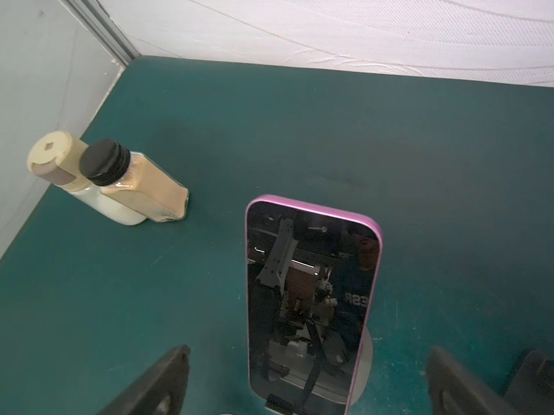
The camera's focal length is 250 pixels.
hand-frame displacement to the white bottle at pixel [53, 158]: left by 238 mm, up by 27 mm, forward by 177 mm
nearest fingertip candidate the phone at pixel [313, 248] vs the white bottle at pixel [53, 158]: the phone
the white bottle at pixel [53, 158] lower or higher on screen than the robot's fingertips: higher
